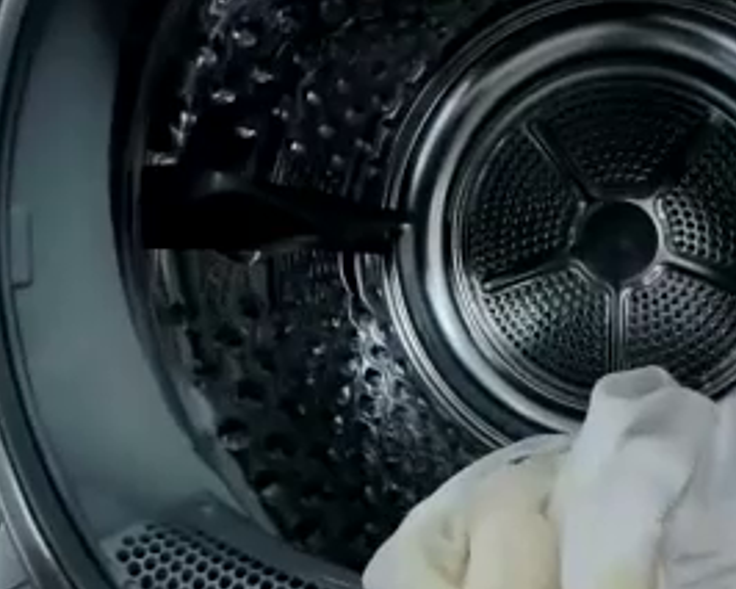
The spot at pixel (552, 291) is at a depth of 48.1 cm.
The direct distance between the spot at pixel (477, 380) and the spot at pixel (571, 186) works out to 26.5 cm.
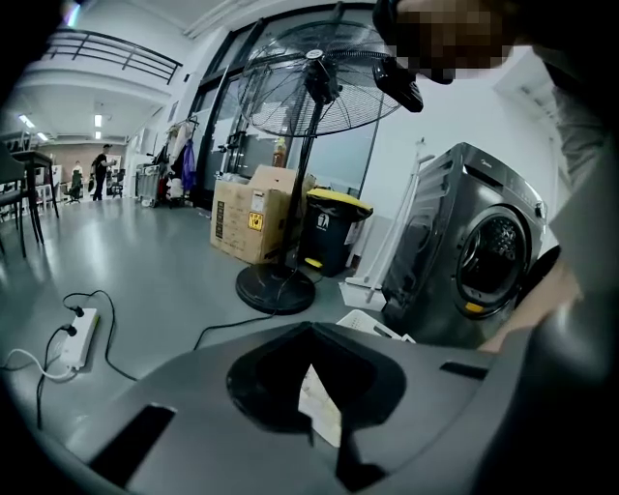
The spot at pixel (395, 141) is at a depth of 90.4 cm.
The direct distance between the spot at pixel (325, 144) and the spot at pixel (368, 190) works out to 82.4 cm.
